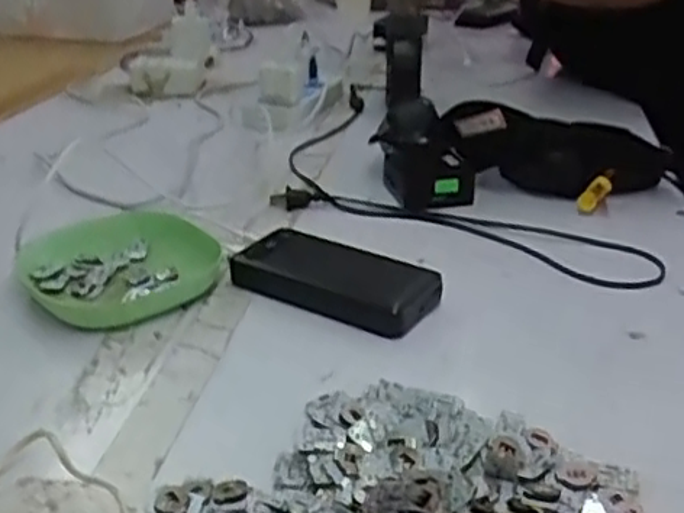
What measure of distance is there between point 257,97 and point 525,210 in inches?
15.65

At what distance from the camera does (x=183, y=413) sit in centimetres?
51.6

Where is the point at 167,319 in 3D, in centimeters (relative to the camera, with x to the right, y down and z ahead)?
(-12.8, 4.6, 61.0)

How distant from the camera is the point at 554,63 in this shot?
51.66 inches

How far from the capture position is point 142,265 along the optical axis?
0.67 metres

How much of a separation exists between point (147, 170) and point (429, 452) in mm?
464

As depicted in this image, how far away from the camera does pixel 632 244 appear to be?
718 mm

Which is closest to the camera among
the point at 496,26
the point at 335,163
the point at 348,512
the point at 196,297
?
the point at 348,512

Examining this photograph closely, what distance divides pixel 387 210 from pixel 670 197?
11.22 inches

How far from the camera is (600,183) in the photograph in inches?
31.30

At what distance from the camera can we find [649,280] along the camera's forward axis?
2.177 ft

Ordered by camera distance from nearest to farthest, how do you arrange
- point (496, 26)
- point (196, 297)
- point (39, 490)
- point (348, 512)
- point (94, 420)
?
point (348, 512) < point (39, 490) < point (94, 420) < point (196, 297) < point (496, 26)

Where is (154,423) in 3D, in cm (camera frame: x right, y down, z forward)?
(-11.4, 10.2, 50.6)

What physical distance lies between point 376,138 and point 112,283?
0.34 m

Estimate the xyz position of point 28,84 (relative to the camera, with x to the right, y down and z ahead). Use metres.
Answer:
(-0.492, -0.269, 1.306)

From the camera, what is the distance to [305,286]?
2.027ft

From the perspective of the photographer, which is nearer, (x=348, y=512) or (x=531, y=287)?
(x=348, y=512)

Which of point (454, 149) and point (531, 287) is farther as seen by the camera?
point (454, 149)

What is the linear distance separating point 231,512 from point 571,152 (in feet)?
1.76

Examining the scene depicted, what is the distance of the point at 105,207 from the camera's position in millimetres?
818

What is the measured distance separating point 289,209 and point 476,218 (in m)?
0.18

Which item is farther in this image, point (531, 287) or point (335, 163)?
point (335, 163)

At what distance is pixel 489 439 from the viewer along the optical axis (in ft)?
1.49
